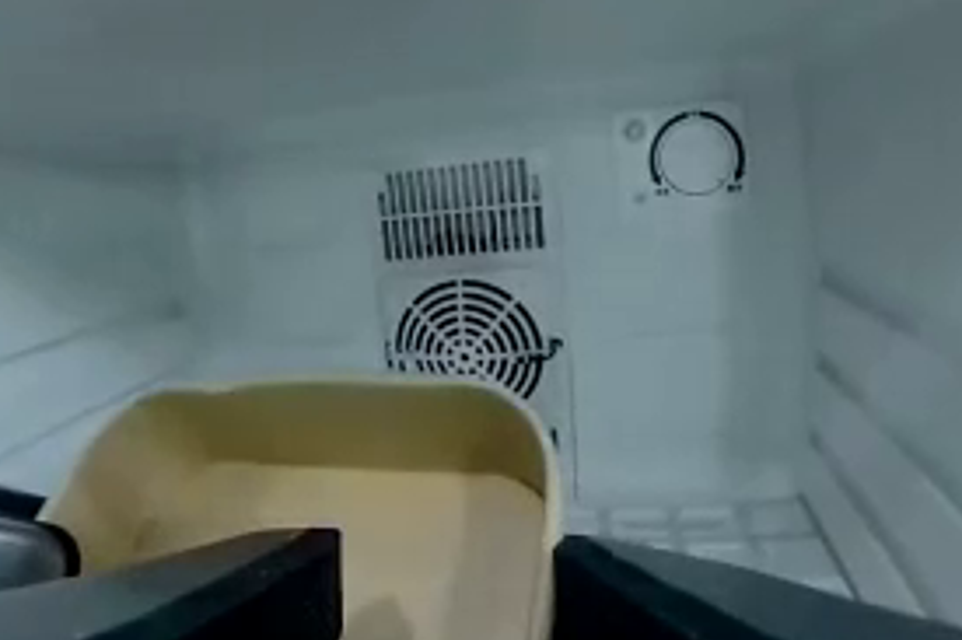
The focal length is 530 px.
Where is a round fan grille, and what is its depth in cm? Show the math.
Location: (456, 326)
Edges: (401, 316), (551, 350)
Size in pixels = √((551 − 401)² + (350 − 316)²) = 154 px
Real size ≈ 8.1 cm
Distance = focal length × real size / size in pixels = 530 × 8.1 / 154 = 27.9 cm
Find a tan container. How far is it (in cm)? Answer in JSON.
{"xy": [435, 634], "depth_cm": 11.3}
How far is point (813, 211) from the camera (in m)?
0.21
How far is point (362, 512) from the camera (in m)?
0.13
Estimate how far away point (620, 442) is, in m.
0.27
